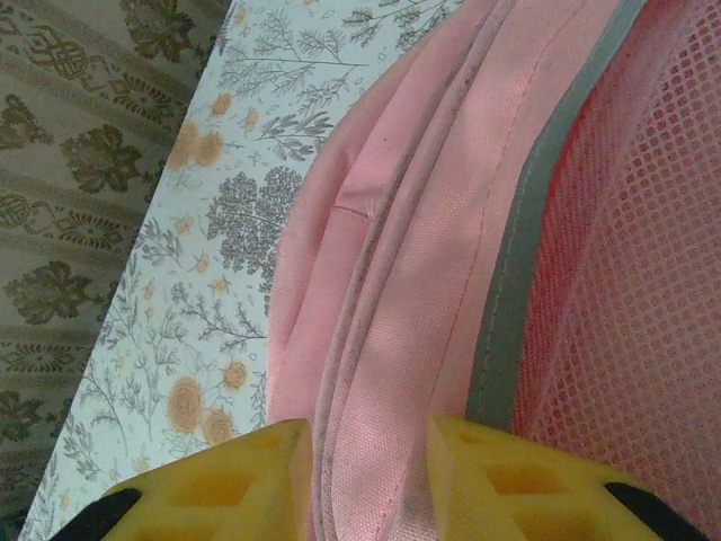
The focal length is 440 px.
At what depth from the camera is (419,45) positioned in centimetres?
17.7

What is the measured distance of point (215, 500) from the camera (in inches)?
2.74

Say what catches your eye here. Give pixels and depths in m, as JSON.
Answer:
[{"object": "student bag", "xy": [383, 282], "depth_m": 0.125}]

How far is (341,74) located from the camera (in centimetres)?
29.7

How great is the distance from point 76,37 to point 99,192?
0.136 meters

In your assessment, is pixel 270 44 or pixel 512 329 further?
pixel 270 44

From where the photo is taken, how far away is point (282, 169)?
1.023 feet

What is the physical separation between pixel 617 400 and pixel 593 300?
0.028 metres

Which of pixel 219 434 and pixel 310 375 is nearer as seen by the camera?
pixel 310 375

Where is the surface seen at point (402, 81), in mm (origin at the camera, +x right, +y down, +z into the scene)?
(16, -76, 176)

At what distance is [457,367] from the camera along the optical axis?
102 mm

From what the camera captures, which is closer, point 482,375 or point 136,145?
point 482,375

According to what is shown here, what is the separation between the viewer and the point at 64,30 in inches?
14.40

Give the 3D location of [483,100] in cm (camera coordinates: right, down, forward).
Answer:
(3.3, -4.6, 12.0)

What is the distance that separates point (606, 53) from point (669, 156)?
36mm

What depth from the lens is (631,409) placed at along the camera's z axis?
11.6 centimetres

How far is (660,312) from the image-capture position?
4.65 inches

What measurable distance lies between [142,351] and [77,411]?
108 millimetres
